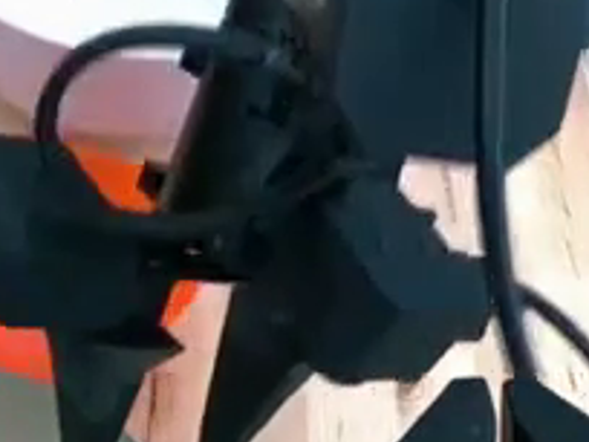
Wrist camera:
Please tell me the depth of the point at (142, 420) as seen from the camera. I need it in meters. Maybe 0.410 meters.
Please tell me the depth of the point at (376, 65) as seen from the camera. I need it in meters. Maybe 0.193 meters.
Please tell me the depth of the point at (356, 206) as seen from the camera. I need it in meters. Maybe 0.262 meters.
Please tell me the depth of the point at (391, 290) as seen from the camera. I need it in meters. Maybe 0.246 meters.
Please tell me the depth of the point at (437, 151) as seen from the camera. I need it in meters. Maybe 0.203 meters.
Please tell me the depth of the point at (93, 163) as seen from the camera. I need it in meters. Maybe 0.465 meters.
